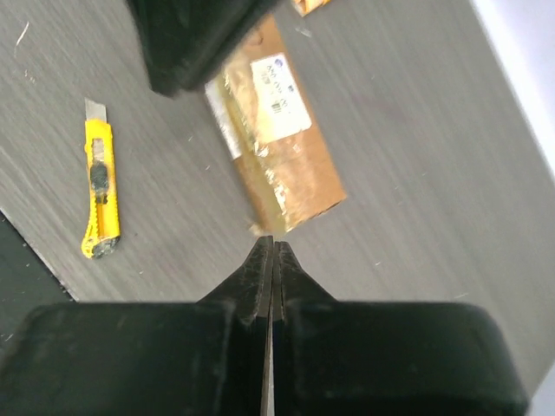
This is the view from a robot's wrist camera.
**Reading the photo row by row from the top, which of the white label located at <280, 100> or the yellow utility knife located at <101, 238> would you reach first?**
the white label

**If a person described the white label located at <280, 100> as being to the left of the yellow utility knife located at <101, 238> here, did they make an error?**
yes

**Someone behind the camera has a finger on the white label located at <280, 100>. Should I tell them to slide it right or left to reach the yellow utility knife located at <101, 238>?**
left

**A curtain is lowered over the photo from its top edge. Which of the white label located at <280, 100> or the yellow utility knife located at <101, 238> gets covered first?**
the white label

